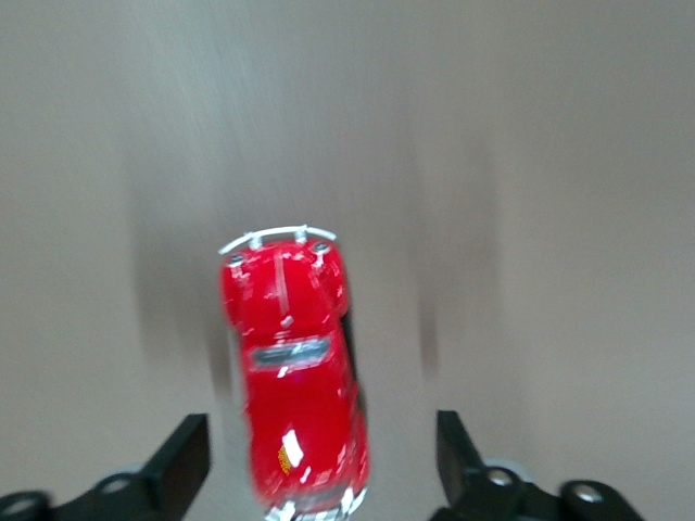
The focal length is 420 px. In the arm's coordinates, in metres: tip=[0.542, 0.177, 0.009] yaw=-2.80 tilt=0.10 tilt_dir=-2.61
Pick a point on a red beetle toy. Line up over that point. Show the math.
Red beetle toy: pixel (294, 369)
Going straight down, the gripper lands at: (324, 424)
Offset right in the image ≈ -0.010 m
Offset up in the image ≈ 0.026 m
Image right, in the arm's axes = (cos(yaw), sin(yaw)) = (cos(-2.80), sin(-2.80)) = (-0.942, -0.335)
Image up, in the arm's axes = (-sin(yaw), cos(yaw)) = (0.335, -0.942)
Move = offset right × image right + offset up × image up = -0.010 × (-0.942, -0.335) + 0.026 × (0.335, -0.942) = (0.018, -0.021) m
Target = tip + move = (0.542, 0.177) + (0.018, -0.021) = (0.560, 0.156) m
Distance to move = √(0.018² + (-0.021)²) = 0.028 m
Lined up before the move (within 0.02 m)? 0.028 ≥ 0.02, so no
